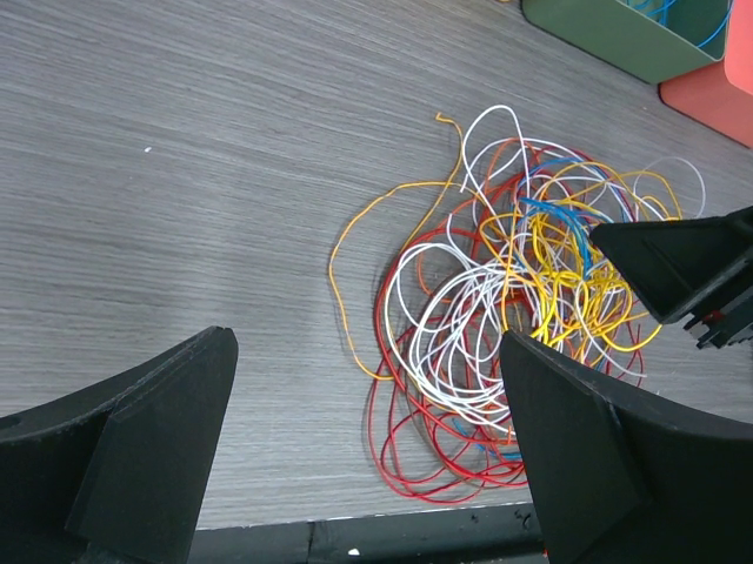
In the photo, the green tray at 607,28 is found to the right of the gripper.
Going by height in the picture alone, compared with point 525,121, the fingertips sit lower.
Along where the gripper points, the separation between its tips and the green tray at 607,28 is 31.0 centimetres.
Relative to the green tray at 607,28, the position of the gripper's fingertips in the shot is lower.
